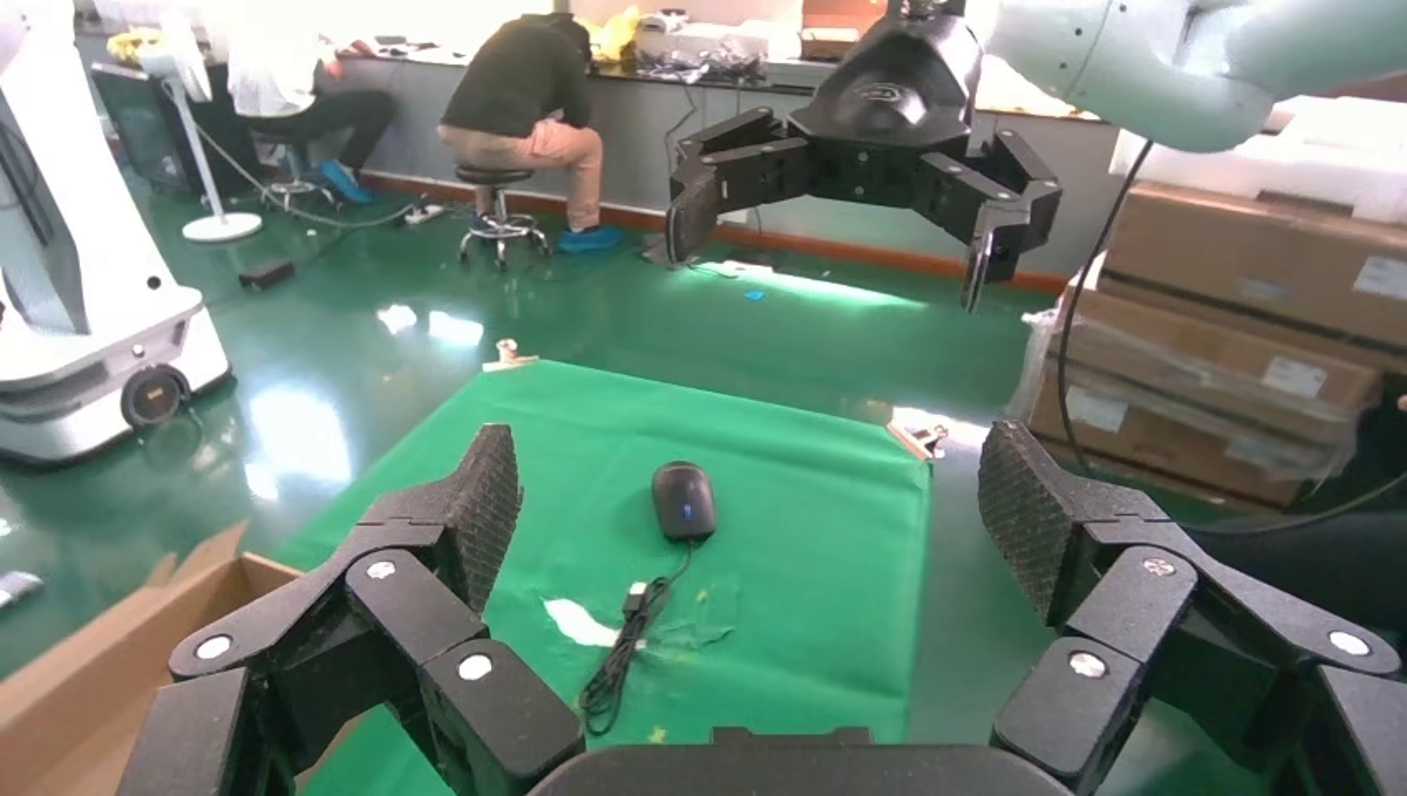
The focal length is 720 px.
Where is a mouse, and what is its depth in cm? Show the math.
Position in the image: (681, 499)
Endpoints: (654, 507), (714, 497)
Span in pixels = sqrt((714 - 654)^2 + (507 - 497)^2) = 61 px
Real span: about 6.5 cm
Depth = focal length * real span / span in pixels = 720 * 6.5 / 61 = 76.7 cm
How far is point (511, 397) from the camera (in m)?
0.945
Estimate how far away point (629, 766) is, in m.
0.071
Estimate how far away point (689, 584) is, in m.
0.691
